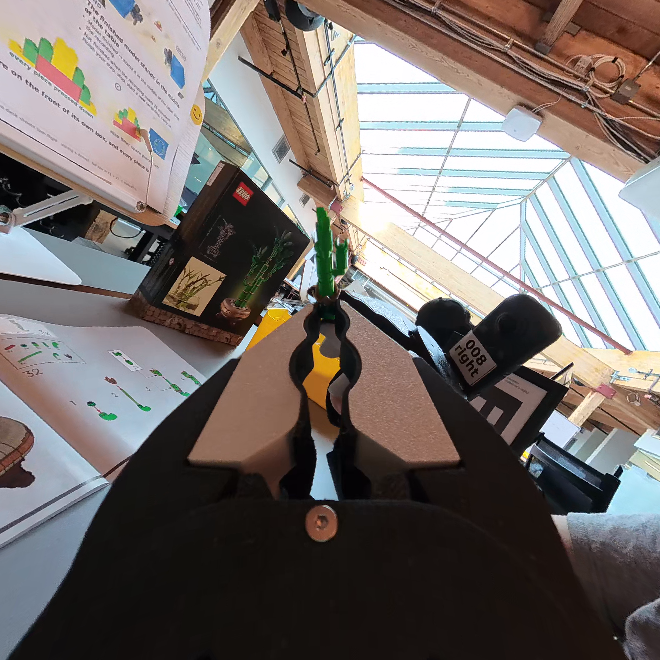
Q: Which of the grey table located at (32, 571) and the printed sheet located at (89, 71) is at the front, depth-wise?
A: The grey table
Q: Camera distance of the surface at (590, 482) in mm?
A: 1100 mm
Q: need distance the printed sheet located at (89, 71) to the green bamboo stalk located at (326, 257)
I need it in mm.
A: 367 mm
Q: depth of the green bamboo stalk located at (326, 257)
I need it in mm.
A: 127 mm
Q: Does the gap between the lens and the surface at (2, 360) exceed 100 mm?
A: Yes
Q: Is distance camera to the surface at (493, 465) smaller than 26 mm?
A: No
